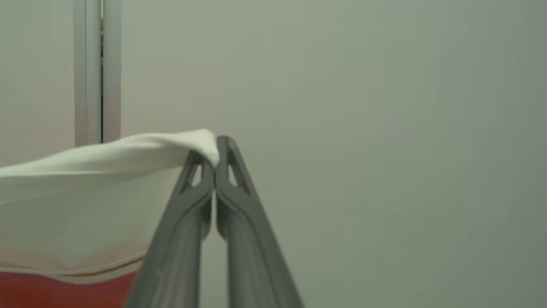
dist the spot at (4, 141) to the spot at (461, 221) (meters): 0.772
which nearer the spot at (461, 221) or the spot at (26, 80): spot at (26, 80)
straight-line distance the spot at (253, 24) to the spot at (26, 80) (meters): 0.366
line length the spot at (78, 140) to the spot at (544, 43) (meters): 0.748
